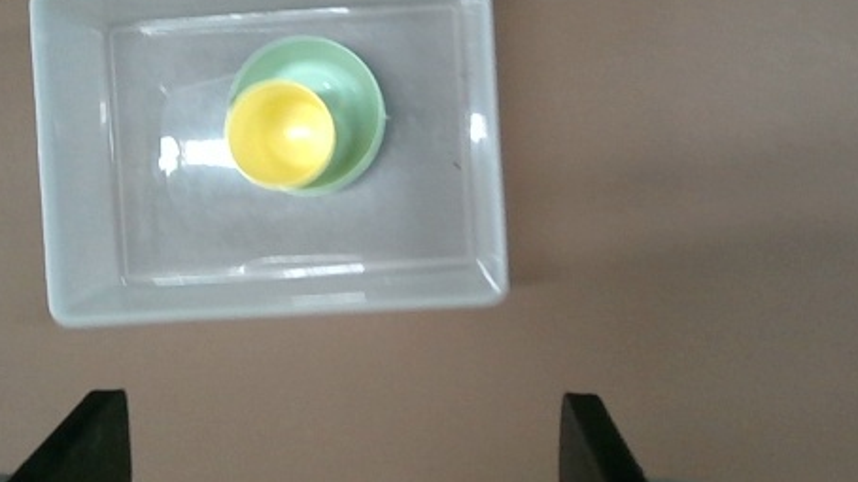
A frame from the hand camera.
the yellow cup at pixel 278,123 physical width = 77mm.
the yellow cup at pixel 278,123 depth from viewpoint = 526mm.
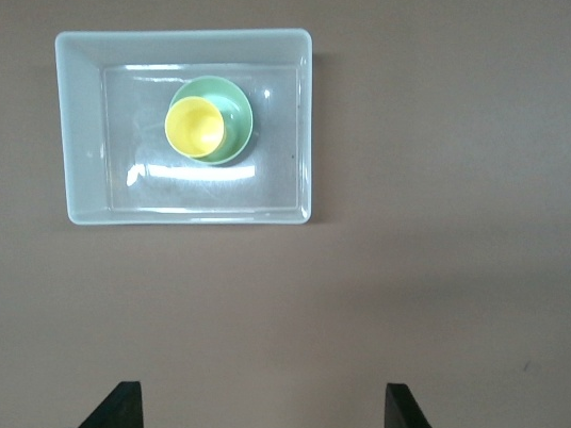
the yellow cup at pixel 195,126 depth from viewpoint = 551mm.
